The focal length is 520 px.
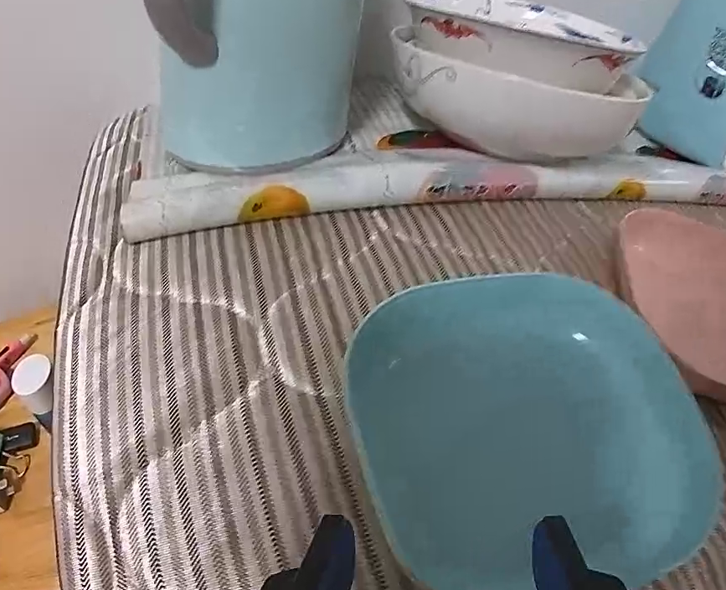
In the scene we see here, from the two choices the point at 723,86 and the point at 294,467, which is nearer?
the point at 294,467

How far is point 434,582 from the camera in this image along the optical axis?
13.7 centimetres

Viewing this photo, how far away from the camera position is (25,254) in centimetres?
41.9

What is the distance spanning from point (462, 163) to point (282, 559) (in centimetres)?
24.4

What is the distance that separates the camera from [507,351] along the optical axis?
8.78 inches

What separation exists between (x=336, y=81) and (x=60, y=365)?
22.3 centimetres

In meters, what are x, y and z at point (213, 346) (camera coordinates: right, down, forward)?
(-0.068, 0.021, 0.227)

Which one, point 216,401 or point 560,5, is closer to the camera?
point 216,401

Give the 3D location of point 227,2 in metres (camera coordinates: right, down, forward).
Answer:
(-0.076, -0.158, 0.237)

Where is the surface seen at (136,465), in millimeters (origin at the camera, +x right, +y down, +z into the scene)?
(-94, 63, 185)

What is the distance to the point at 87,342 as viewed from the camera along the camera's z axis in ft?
0.732

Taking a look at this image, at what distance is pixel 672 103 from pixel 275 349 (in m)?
0.432

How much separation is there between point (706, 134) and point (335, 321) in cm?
40.5

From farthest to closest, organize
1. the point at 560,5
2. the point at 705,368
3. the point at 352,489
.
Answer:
1. the point at 560,5
2. the point at 705,368
3. the point at 352,489

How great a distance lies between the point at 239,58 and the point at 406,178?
0.119 metres

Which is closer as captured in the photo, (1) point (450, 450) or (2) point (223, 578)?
(2) point (223, 578)

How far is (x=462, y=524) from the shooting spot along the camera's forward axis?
0.572 ft

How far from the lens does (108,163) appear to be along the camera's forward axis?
32.1cm

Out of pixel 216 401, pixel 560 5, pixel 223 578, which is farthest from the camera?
pixel 560 5

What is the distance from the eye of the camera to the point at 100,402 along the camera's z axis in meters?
0.203

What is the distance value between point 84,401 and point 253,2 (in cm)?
21.1

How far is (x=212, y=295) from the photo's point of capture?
0.247m

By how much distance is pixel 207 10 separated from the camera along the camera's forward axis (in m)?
0.238
